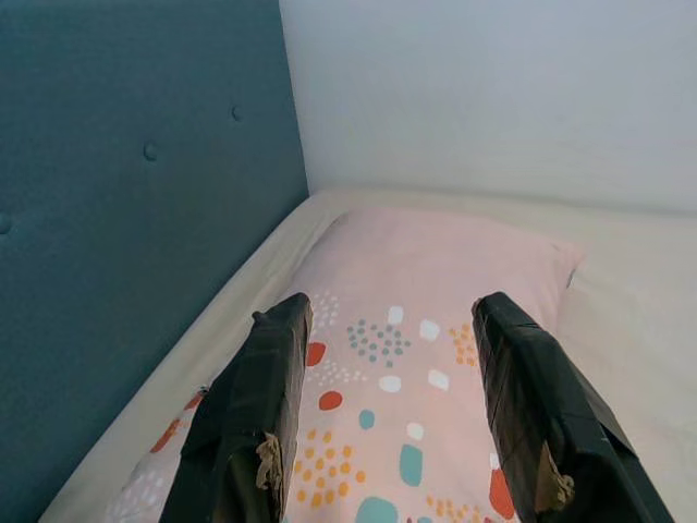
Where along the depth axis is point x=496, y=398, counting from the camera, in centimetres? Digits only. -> 9.0
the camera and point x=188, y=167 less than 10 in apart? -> Nope
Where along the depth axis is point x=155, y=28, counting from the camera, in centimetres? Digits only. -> 59.4
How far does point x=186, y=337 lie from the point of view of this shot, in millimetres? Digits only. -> 697
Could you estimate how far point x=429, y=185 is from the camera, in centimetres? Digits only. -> 96.1
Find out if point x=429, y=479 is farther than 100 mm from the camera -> Yep
